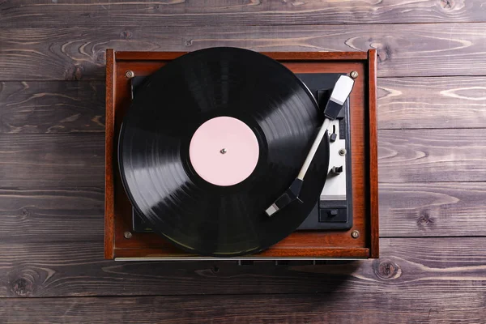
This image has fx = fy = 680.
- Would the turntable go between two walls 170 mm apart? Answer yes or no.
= No
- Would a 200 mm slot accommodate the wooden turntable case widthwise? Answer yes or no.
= No
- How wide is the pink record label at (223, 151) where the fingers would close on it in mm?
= 100
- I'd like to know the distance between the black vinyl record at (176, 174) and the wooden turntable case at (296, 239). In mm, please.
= 203
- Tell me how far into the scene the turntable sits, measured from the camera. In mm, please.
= 989
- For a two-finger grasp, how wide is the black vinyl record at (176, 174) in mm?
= 300
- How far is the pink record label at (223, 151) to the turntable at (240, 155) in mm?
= 25
